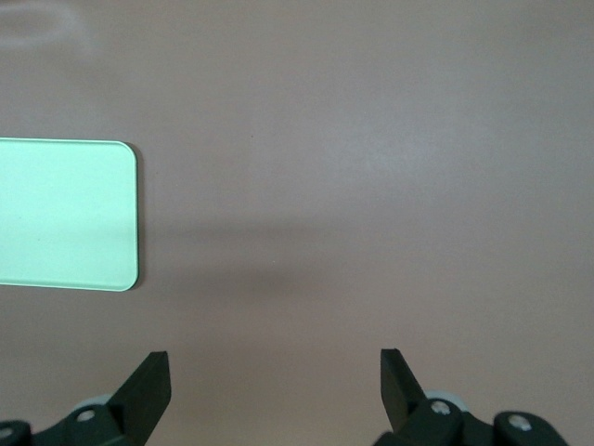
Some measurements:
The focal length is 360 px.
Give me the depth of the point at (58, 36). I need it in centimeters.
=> 60.8 cm.
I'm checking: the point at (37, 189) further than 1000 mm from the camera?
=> No.
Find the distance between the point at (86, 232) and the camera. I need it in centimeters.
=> 64.0 cm.
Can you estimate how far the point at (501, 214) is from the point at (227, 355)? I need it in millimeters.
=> 531 mm.
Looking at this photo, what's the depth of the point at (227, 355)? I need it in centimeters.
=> 65.0 cm.
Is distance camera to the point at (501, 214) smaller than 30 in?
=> Yes.
